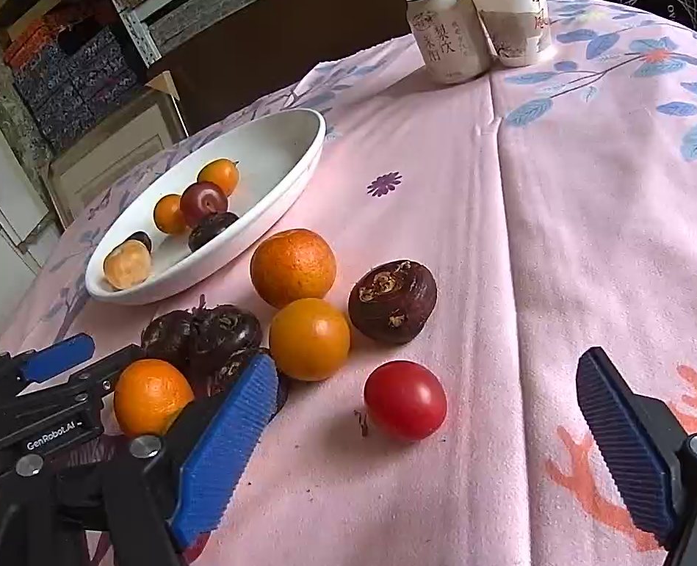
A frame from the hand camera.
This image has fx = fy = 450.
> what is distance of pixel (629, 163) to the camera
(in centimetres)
19.6cm
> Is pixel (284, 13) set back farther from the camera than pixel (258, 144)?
yep
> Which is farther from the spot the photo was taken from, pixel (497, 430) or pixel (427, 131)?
pixel (427, 131)
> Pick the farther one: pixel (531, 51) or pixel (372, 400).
pixel (531, 51)
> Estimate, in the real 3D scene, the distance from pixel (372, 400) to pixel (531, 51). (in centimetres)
33.2cm
